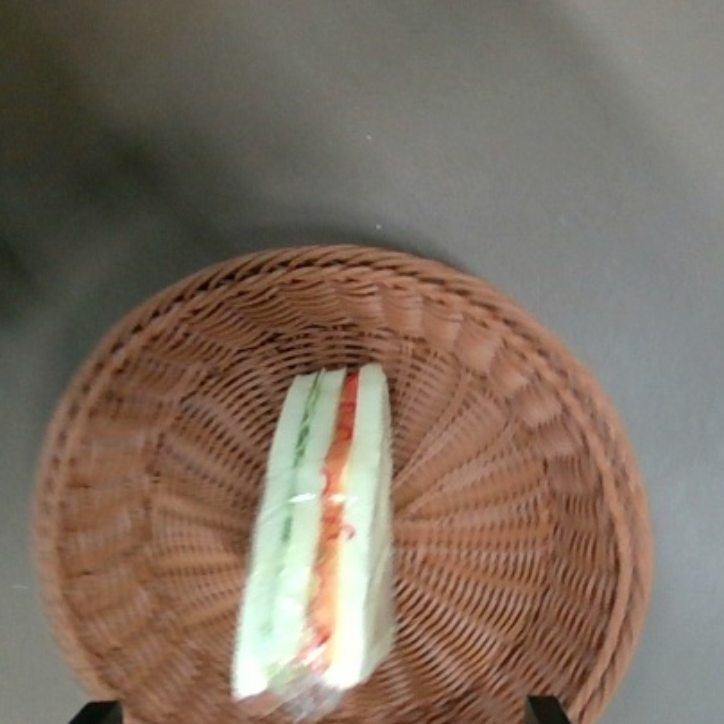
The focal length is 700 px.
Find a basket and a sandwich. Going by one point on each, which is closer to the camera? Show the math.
Basket: at (542, 534), depth ≈ 35.9 cm
Sandwich: at (316, 534), depth ≈ 28.3 cm
Comparison: 28.3 < 35.9
Answer: sandwich
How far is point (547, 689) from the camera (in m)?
0.348
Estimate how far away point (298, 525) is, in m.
0.285
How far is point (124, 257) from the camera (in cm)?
35.2
